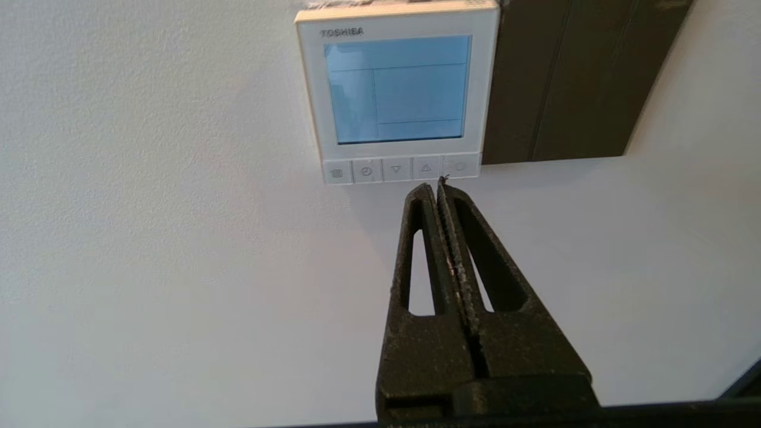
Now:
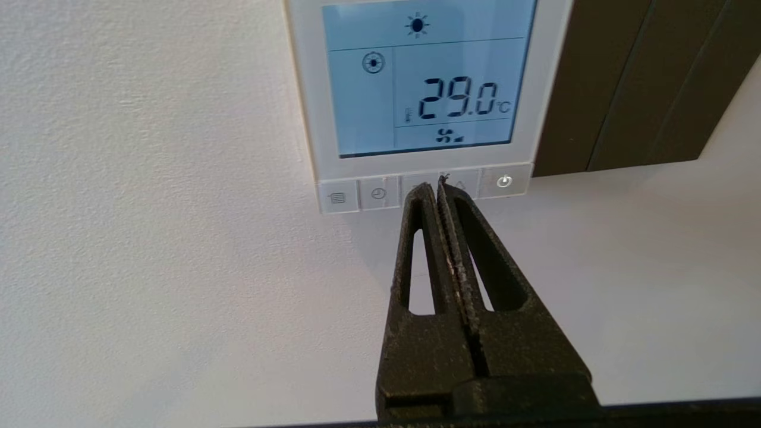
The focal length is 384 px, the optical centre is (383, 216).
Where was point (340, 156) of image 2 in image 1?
[338, 143]
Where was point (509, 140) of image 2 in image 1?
[461, 135]
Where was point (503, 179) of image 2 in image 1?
[458, 164]
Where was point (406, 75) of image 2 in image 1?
[383, 88]
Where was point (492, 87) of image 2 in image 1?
[445, 97]
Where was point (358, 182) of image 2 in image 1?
[351, 162]
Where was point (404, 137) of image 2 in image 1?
[384, 131]
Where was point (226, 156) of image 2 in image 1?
[261, 141]
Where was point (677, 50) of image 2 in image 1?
[588, 72]
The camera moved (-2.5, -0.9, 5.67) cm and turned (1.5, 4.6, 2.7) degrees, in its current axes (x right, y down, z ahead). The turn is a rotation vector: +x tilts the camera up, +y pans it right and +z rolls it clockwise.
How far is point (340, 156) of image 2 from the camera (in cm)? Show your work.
Match in image 1: (338, 143)
Lens distortion: small
Corrected for the turn = (338, 143) rotated by (-1.5, -4.6, -2.7) degrees = (303, 155)
Disparity in x = 303 - 340 = -37 px
Pixels from centre = 303 - 383 = -80 px
Depth = (focal length · move right - pixels from centre · move ahead) / disparity = (384 · (-2.5) - (-80) · 5.67) / (-37) = (-960 - (-453.6)) / (-37) = -506.4 / (-37) = 13.7 cm
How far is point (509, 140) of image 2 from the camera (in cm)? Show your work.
Match in image 1: (461, 135)
Lens distortion: small
Corrected for the turn = (461, 135) rotated by (-1.5, -4.6, -2.7) degrees = (425, 144)
Disparity in x = 425 - 509 = -84 px
Pixels from centre = 425 - 383 = 42 px
Depth = (focal length · move right - pixels from centre · move ahead) / disparity = (384 · (-2.5) - 42 · 5.67) / (-84) = (-960 - 238.14) / (-84) = -1198.14 / (-84) = 14.3 cm
